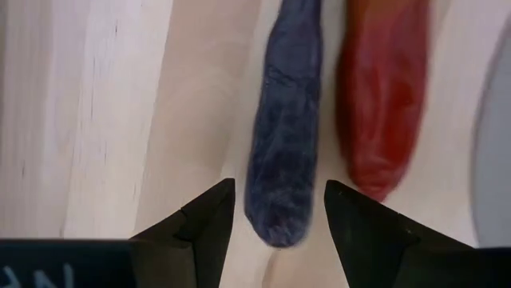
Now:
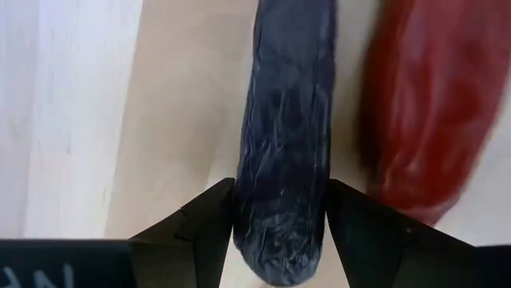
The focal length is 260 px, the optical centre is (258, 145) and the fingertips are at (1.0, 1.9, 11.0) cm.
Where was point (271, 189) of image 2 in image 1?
[273, 171]
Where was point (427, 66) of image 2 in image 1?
[375, 71]
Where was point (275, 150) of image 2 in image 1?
[278, 142]
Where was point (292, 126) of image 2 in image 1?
[290, 124]
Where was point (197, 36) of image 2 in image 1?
[211, 57]
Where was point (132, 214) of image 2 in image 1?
[159, 204]
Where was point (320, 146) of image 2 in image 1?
[310, 139]
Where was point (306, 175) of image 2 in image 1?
[299, 160]
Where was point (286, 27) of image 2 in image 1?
[287, 56]
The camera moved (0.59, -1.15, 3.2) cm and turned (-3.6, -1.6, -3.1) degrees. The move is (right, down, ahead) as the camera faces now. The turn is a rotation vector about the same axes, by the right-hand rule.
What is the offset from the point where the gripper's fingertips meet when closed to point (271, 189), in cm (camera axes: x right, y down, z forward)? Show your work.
Same point in image 1: (273, 171)
Lens distortion: small
Corrected for the turn = (273, 171) rotated by (3.6, 1.6, 3.1) degrees = (279, 156)
Disparity in y = 156 − 189 = -33 px
Pixels from centre = 156 − 145 = 11 px
Depth = (focal length × move down − pixels from centre × move ahead) ÷ disparity = (260 × (-1.15) − 11 × 3.2) ÷ (-33) = (-299 − 35.2) ÷ (-33) = -334.2 ÷ (-33) = 10.1 cm
Right of the camera = (x − centre x) × depth ÷ focal length = (271 − 258) × 10.1 ÷ 260 = 0.5 cm
Down from the camera = (y − centre y) × depth ÷ focal length = (189 − 145) × 10.1 ÷ 260 = 1.7 cm
Offset = (right, down, depth) − fingertips = (0.5, 1.7, 10.1) − (1.0, 1.9, 11.0) = (-0.5, -0.2, -0.9) cm
Between the fingers? yes
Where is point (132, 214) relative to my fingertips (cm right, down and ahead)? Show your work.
Same point in image 1: (159, 204)
Lens distortion: small
Corrected for the turn = (159, 204) rotated by (3.6, 1.6, 3.1) degrees = (166, 181)
Disparity in x = 166 − 132 = 34 px
Pixels from centre = 166 − 258 = -92 px
Depth = (focal length × move right − pixels from centre × move ahead) ÷ disparity = (260 × 0.59 − (-92) × 3.2) ÷ 34 = (153.4 − (-294.4)) ÷ 34 = 447.8 ÷ 34 = 13.2 cm
Right of the camera = (x − centre x) × depth ÷ focal length = (132 − 258) × 13.2 ÷ 260 = -6.4 cm
Down from the camera = (y − centre y) × depth ÷ focal length = (214 − 145) × 13.2 ÷ 260 = 3.5 cm
Offset = (right, down, depth) − fingertips = (-6.4, 3.5, 13.2) − (1.0, 1.9, 11.0) = (-7.4, 1.6, 2.2) cm
Between the fingers? no
